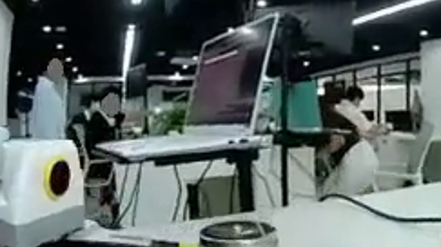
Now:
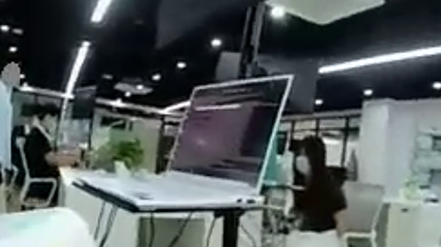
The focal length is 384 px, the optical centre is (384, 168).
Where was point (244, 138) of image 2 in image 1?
[241, 82]
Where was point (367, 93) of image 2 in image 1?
[423, 34]
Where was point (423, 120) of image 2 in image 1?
out of view
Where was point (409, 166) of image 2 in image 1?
out of view
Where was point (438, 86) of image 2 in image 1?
out of view
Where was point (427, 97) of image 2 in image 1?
out of view
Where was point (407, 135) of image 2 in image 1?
out of view
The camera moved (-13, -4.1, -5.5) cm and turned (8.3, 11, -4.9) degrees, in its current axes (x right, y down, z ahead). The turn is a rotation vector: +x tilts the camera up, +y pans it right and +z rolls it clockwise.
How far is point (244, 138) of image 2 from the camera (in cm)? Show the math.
In image 1: (241, 82)
Lens distortion: too large to triangulate
Depth ≈ 71.5 cm
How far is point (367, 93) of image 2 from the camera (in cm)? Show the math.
In image 1: (423, 34)
Lens distortion: too large to triangulate
Depth ≈ 622.6 cm
